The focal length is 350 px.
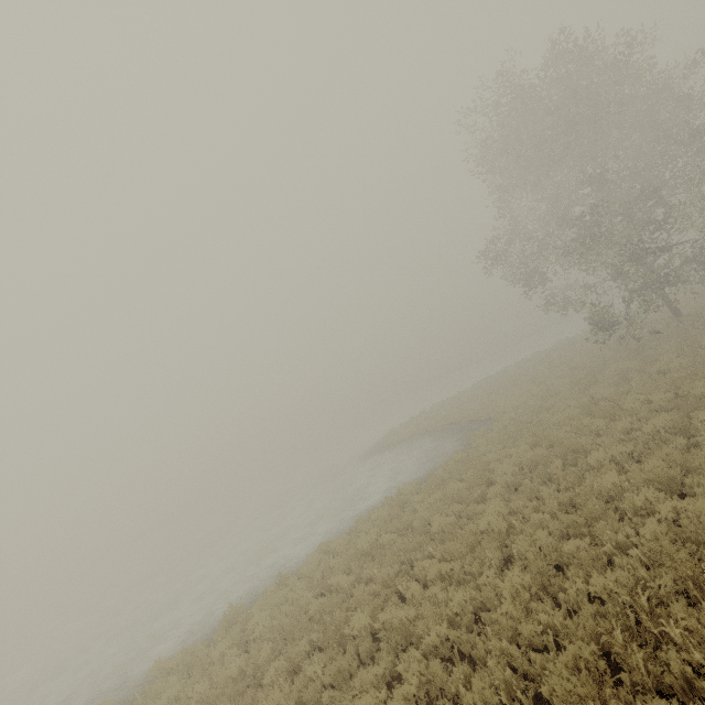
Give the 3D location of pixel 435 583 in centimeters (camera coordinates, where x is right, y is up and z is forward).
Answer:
(187, -519, 793)

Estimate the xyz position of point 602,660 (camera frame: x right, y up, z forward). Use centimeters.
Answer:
(320, -395, 453)

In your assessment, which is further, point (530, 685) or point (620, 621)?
point (530, 685)

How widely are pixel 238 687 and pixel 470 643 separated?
17.0 ft

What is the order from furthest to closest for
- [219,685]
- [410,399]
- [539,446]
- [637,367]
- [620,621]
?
[410,399]
[637,367]
[539,446]
[219,685]
[620,621]

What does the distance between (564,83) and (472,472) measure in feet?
66.9

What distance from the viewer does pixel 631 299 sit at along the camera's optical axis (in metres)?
21.0

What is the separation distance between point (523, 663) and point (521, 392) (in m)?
20.2

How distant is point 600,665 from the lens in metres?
4.55

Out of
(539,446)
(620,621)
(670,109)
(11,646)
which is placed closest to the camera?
(620,621)

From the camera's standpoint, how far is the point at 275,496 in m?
34.7

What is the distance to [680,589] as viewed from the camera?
5031 millimetres

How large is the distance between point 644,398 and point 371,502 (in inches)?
478

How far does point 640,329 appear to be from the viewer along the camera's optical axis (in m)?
17.8

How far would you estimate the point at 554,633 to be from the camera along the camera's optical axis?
5.73m

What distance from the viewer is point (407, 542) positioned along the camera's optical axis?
10102 millimetres

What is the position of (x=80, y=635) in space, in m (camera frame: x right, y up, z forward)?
(-15.79, -16.43, 20.50)

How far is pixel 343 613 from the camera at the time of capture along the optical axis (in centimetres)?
884

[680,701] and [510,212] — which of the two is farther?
[510,212]

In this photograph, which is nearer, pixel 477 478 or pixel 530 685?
pixel 530 685
